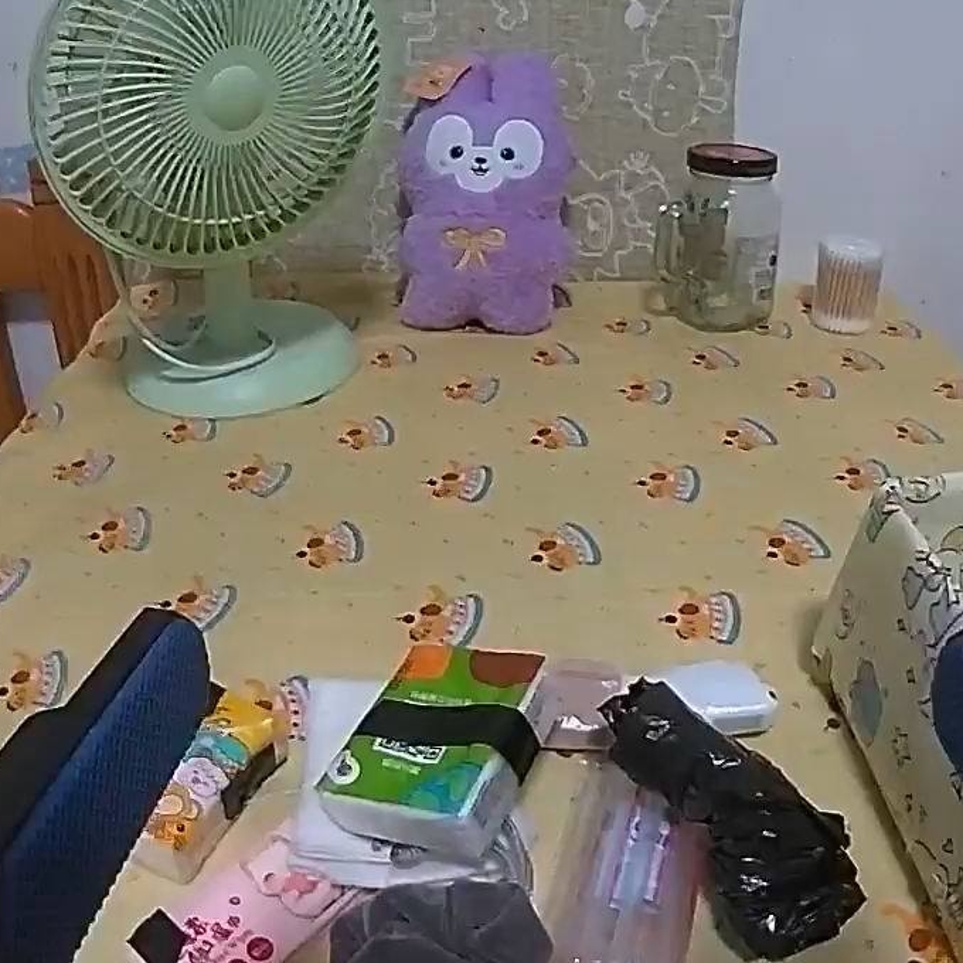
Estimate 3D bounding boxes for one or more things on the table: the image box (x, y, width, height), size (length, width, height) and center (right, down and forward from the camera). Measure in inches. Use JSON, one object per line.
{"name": "black plastic bag", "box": [600, 681, 265, 279], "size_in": [3.9, 1.6, 2.1], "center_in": [2.8, 4.6, 10.1]}

